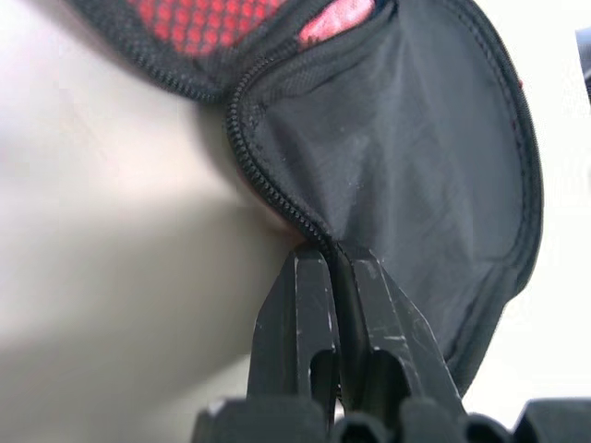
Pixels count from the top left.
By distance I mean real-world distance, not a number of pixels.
- est. distance the point at 162,158 to the point at 124,158: 0.9 cm
- the point at 206,163 depth (from camera): 9.8 cm
- estimated depth of the point at 64,65: 7.8 cm
- shallower of the point at 486,90 and the point at 162,158: The point at 162,158
